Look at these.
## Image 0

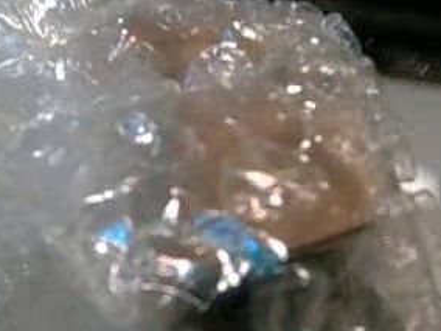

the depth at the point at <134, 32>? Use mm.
84 millimeters
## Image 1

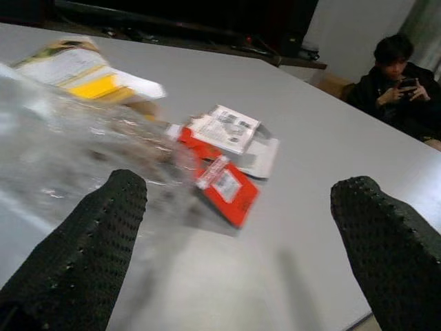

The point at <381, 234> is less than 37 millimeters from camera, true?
no
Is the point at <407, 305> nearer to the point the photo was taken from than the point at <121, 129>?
yes
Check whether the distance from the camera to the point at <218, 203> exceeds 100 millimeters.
yes
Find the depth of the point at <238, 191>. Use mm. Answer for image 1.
228 millimeters
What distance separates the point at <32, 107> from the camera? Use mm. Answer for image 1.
124 millimeters
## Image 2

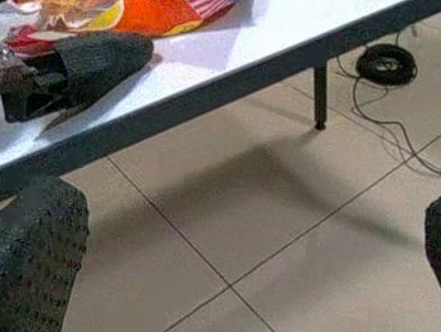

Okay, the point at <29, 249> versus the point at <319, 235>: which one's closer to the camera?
the point at <29, 249>
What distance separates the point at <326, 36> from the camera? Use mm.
243 millimeters
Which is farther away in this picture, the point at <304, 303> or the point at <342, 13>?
the point at <304, 303>
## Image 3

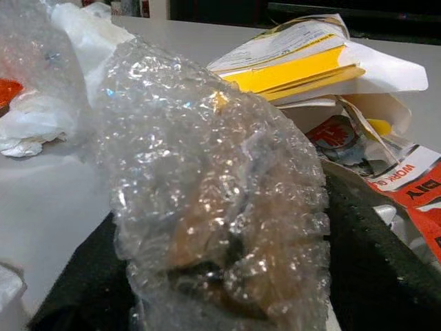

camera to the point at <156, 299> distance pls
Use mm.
61 millimeters
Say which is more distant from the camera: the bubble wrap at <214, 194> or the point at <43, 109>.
the point at <43, 109>
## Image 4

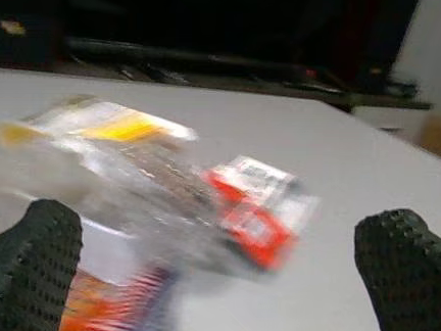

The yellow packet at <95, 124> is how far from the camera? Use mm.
313 millimeters
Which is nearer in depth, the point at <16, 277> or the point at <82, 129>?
the point at <16, 277>
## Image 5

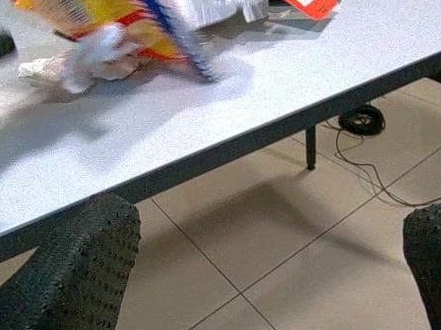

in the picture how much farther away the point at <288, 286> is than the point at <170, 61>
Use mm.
623 millimeters
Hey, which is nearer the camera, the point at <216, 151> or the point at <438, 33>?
the point at <216, 151>
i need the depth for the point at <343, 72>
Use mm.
269 millimeters
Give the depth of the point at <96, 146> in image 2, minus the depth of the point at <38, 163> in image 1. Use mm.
85 millimeters
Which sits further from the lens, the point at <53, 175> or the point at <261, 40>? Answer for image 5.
the point at <261, 40>
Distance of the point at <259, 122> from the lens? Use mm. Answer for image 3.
70 millimeters
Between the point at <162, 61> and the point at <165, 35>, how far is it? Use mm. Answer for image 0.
4 millimeters
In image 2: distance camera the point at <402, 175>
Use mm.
1103 millimeters
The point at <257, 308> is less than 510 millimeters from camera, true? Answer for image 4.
yes
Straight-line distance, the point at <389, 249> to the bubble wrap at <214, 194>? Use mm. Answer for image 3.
39 millimeters
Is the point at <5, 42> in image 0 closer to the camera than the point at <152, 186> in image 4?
yes
